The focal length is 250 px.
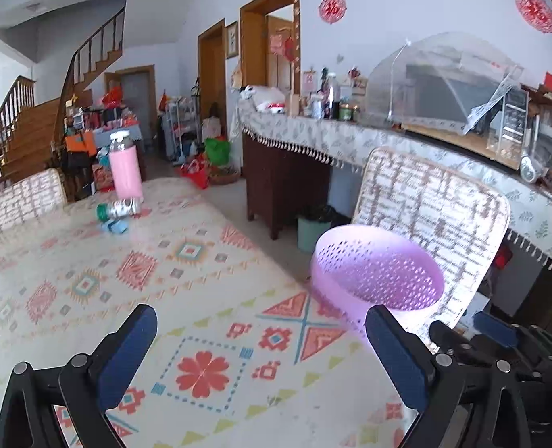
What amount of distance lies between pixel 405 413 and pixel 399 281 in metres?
0.287

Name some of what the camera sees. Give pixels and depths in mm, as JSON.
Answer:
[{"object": "green cap", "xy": [103, 212], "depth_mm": 444}, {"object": "pink flask", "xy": [125, 168], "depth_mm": 481}, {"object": "fringed cloth", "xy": [344, 136], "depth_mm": 1012}, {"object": "patterned tablecloth", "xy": [199, 329], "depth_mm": 248}]

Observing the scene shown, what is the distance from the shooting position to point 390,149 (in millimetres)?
591

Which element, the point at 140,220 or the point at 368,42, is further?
the point at 368,42

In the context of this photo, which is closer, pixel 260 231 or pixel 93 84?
pixel 260 231

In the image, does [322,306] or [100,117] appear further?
[100,117]

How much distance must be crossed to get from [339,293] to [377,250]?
0.198 m

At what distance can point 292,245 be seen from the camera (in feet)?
5.734

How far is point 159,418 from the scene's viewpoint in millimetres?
150

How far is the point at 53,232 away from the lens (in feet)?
1.390

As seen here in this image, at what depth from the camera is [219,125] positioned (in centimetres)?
353.4

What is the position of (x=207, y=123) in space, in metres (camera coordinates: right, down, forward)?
(-1.024, -1.553, 3.484)

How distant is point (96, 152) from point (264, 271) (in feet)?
9.301

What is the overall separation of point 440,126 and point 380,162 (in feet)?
0.964

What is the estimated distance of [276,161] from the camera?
1526 mm

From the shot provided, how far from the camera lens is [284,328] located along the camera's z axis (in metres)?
0.256

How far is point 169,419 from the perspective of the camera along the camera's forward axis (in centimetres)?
15.2

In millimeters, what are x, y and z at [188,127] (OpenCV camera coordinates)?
(-1400, -1580, 3645)
